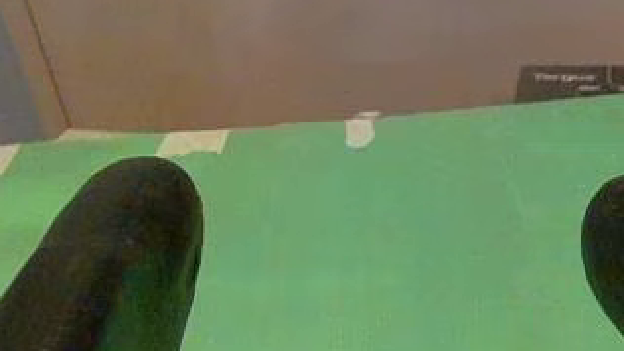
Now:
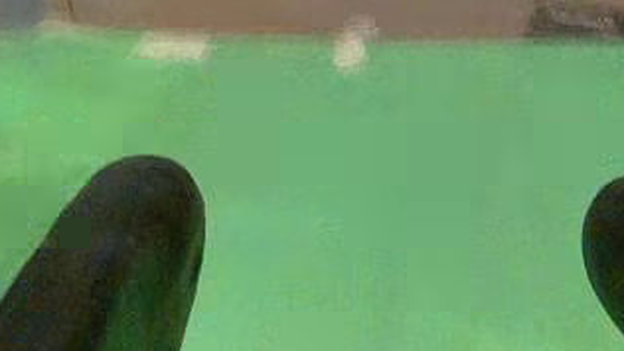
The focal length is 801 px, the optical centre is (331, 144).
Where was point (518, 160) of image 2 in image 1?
[528, 209]
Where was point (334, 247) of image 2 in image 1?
[371, 304]
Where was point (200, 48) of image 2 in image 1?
[214, 137]
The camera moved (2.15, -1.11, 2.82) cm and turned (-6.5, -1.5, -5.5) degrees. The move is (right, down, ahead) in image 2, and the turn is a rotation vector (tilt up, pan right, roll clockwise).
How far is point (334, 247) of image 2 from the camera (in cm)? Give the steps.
In image 1: (371, 304)
Lens distortion: small
Without the rotation = (371, 304) rotated by (6.5, 1.5, 5.5) degrees = (380, 216)
Disparity in x = 380 - 334 = 46 px
Pixels from centre = 380 - 331 = 49 px
Depth = (focal length × move right - pixels from centre × move ahead) / disparity = (801 × 2.15 - 49 × 2.82) / 46 = (1722.15 - 138.18) / 46 = 1583.97 / 46 = 34.4 cm
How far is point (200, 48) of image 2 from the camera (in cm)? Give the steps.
In image 1: (214, 137)
Lens distortion: small
Without the rotation = (214, 137) rotated by (6.5, 1.5, 5.5) degrees = (240, 36)
Disparity in x = 240 - 200 = 40 px
Pixels from centre = 240 - 331 = -91 px
Depth = (focal length × move right - pixels from centre × move ahead) / disparity = (801 × 2.15 - (-91) × 2.82) / 40 = (1722.15 - (-256.62)) / 40 = 1978.77 / 40 = 49.5 cm
